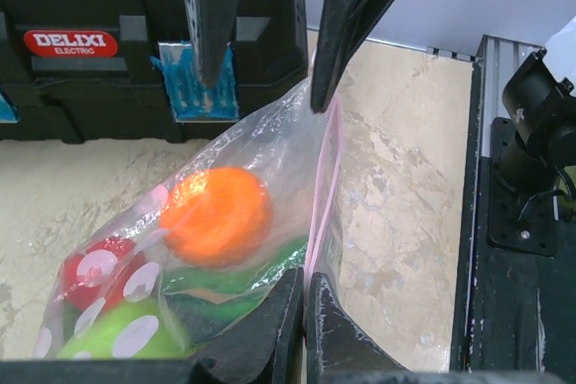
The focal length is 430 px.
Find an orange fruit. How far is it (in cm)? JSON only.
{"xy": [216, 210], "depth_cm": 29.8}
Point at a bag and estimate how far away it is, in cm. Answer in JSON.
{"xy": [179, 267], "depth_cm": 29.1}
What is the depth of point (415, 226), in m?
0.461
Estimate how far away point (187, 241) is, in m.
0.292
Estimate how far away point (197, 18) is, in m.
0.173
